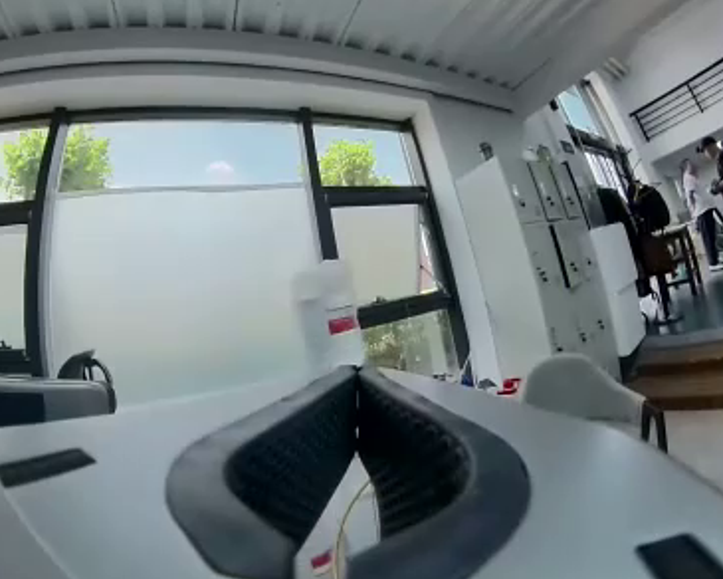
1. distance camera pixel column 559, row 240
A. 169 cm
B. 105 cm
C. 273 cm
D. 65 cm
A
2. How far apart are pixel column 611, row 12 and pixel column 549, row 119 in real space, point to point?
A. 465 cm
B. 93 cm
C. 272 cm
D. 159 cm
D
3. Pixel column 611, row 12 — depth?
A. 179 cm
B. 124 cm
B
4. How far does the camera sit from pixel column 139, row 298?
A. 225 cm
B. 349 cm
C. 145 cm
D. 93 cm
C
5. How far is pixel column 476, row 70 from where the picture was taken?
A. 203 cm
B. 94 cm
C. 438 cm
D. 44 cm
A
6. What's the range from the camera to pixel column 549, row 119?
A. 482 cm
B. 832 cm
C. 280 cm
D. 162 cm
C
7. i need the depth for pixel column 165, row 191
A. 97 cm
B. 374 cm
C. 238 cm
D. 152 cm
D
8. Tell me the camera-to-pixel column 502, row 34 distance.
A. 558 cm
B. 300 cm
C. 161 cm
C
